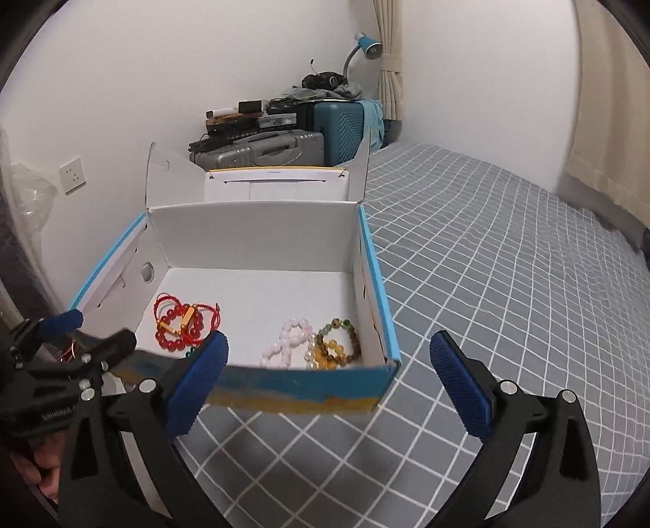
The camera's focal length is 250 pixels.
Input: Need depth of the spot at [448, 304] from the camera.
Options: 0.695 meters | 0.353 meters | 0.179 meters | 1.370 meters
Output: 0.353 meters
Input: What's the depth to the spot at [347, 305]?
Options: 1.127 meters | 0.624 meters | 0.345 meters | 0.191 meters
Output: 0.345 meters
Input: Work out how far the spot at [126, 287] is from the camera's viewpoint.
Options: 0.408 meters | 0.117 meters | 0.269 meters | 0.178 meters
Output: 0.269 meters
Input: Which is closer to where the photo was taken from, the spot at [382, 76] or the spot at [222, 319]?
Options: the spot at [222, 319] | the spot at [382, 76]
Output: the spot at [222, 319]
Input: From the camera, how far is the spot at [276, 436]?
Options: 0.140 meters | 0.201 meters
Output: 0.201 meters
